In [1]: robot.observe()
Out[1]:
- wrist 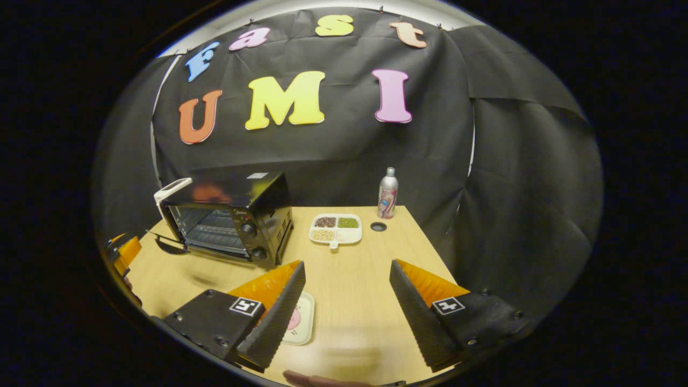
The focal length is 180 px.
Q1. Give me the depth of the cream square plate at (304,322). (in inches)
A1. 9.0 inches

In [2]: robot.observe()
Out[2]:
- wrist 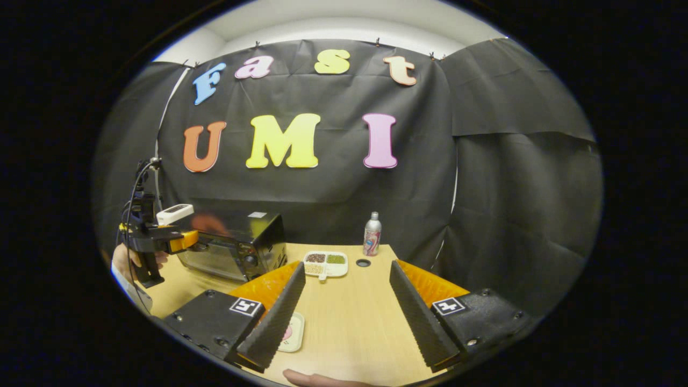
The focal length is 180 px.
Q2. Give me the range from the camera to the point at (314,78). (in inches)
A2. 26.9 inches

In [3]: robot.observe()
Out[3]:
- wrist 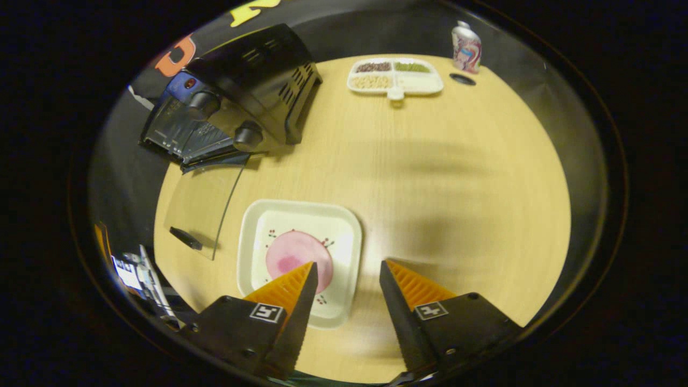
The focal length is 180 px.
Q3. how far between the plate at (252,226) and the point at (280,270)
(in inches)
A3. 2.9 inches

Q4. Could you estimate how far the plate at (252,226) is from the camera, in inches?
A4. 7.7 inches

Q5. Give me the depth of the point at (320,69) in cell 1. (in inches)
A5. 20.9 inches

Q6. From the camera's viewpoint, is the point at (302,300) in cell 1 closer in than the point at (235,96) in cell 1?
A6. yes

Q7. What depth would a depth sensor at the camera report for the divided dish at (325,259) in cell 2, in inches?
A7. 23.0 inches

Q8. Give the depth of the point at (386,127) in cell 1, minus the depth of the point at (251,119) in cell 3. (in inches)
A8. 19.4 inches

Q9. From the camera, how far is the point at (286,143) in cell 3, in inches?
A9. 8.9 inches

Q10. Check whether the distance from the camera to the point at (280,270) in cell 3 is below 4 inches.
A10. no

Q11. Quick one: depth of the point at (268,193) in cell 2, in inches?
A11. 28.9 inches

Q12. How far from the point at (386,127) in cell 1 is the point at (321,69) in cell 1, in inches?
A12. 16.2 inches

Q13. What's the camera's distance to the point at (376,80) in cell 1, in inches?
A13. 21.8 inches

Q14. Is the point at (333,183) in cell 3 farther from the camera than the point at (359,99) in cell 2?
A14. no

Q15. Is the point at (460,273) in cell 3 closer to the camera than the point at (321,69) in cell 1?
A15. yes

